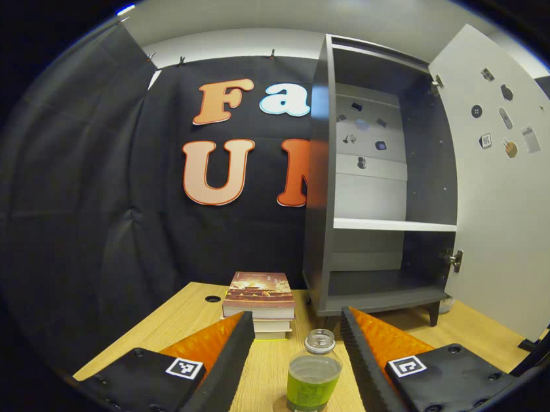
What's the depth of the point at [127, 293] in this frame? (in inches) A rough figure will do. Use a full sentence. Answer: The point at [127, 293] has a depth from the camera of 27 inches.
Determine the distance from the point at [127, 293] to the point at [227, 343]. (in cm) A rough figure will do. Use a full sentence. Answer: In the real scene, the point at [127, 293] and the point at [227, 343] are separated by 93 centimetres, point to point.
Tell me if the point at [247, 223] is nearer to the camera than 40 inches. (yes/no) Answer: Yes.
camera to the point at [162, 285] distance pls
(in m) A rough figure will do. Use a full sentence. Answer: From the lens, the point at [162, 285] is about 0.86 metres away.
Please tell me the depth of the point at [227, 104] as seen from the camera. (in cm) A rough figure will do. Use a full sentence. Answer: Seen from the camera, the point at [227, 104] lies at a depth of 89 centimetres.
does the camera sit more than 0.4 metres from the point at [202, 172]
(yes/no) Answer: Yes.
